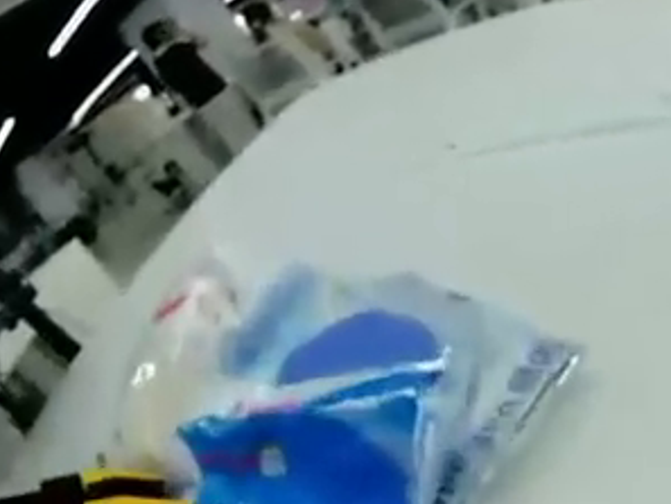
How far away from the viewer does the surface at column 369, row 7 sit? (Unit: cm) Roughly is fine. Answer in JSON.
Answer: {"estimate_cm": 250}
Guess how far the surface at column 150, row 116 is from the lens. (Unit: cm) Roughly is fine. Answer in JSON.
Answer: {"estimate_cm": 486}
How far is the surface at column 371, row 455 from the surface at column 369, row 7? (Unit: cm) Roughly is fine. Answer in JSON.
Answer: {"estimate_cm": 278}
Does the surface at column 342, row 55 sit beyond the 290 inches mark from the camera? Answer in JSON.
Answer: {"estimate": false}
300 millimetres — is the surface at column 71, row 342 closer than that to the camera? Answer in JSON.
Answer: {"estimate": false}
